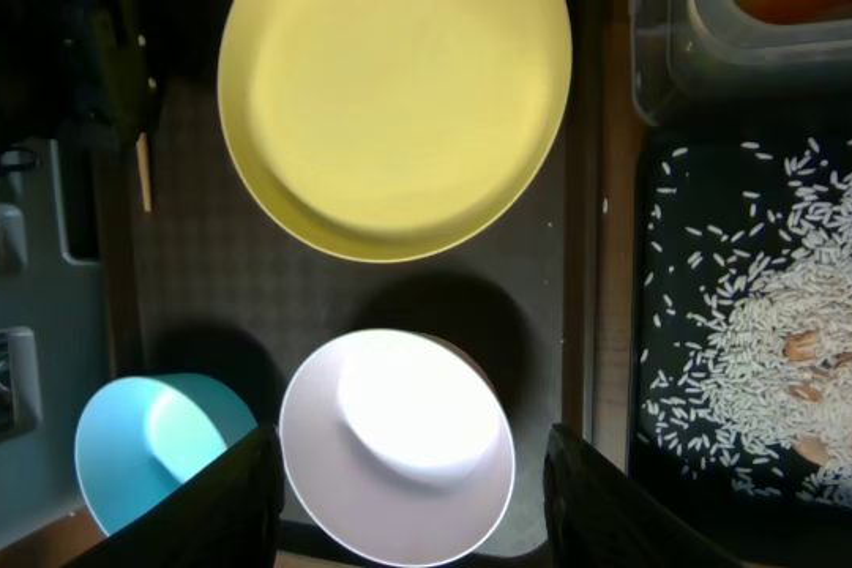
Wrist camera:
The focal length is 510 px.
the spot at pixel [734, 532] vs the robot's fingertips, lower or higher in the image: Lower.
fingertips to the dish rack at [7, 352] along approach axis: 17 cm.
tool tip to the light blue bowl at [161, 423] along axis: 20 cm.
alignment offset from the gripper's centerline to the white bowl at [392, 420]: Left: 1 cm, down: 12 cm.
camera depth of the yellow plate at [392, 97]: 27 cm.
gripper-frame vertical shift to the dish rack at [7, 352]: Down: 9 cm.
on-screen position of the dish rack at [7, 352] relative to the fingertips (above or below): Above.
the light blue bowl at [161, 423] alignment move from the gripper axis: Left: 17 cm, down: 16 cm.
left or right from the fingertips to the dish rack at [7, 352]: Left.
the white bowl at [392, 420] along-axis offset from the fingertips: 16 cm.
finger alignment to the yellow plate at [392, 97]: Left: 1 cm, up: 5 cm.
